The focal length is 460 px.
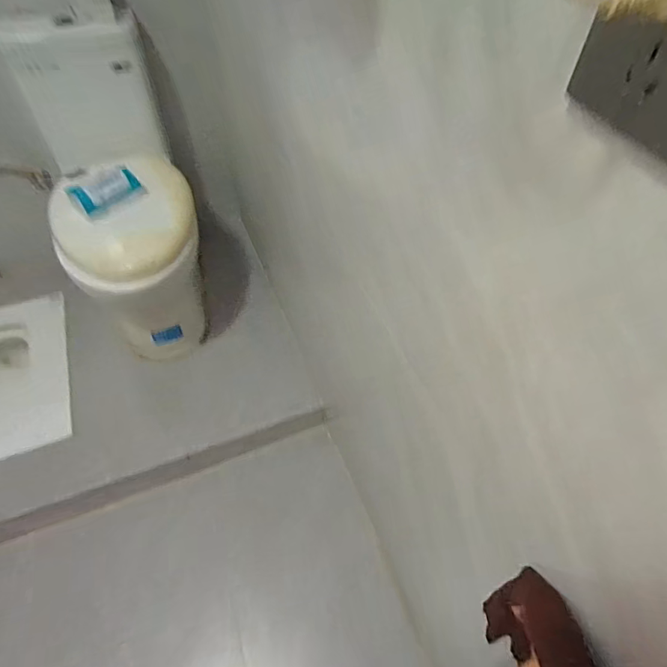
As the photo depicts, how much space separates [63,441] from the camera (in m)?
1.310

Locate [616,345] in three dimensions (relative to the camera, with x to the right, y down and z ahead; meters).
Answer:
(0.181, 0.008, 0.296)

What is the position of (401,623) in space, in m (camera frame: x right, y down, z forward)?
(0.167, 0.711, 1.132)

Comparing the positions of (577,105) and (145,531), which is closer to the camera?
(577,105)

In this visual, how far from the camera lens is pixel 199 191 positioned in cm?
173.3

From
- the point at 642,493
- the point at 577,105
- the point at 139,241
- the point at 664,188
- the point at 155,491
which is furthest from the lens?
the point at 155,491

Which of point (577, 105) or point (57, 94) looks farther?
point (57, 94)

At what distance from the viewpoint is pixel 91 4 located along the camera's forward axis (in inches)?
43.70

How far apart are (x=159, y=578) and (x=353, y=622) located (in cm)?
50.6

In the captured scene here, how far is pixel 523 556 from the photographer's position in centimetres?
49.9

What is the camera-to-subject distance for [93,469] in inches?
52.58

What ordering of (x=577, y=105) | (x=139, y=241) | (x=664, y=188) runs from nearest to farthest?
1. (x=664, y=188)
2. (x=577, y=105)
3. (x=139, y=241)

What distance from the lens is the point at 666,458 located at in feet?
0.939

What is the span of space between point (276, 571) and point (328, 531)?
169mm

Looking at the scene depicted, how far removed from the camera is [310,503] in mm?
1308

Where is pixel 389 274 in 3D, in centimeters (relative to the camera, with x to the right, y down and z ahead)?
(7.5, -7.8, 61.2)

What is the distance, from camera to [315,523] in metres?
1.286

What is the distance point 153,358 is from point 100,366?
1.245 feet

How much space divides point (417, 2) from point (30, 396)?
4.977 ft

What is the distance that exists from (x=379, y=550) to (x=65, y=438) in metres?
0.931

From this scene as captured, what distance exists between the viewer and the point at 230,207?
178.9 centimetres

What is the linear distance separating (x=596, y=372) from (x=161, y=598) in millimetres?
1227

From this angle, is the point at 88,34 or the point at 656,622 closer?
the point at 656,622
